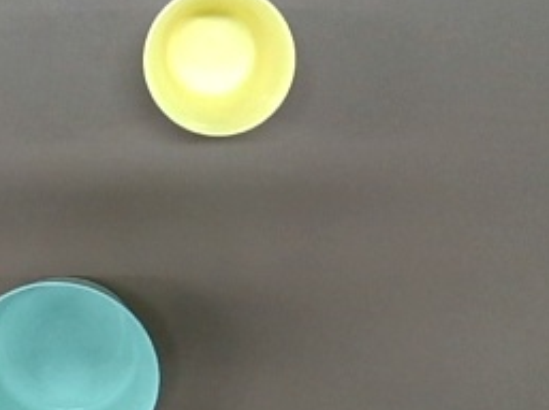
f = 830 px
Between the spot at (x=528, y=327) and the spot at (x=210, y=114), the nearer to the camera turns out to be the spot at (x=210, y=114).
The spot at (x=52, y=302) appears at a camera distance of 51.7 cm.
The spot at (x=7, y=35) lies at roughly 47.4 cm from the camera.
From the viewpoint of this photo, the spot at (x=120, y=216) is 51.0 cm away.
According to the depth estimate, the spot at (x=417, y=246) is 54.1 cm from the camera.
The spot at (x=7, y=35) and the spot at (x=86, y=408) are 24.5 cm apart.
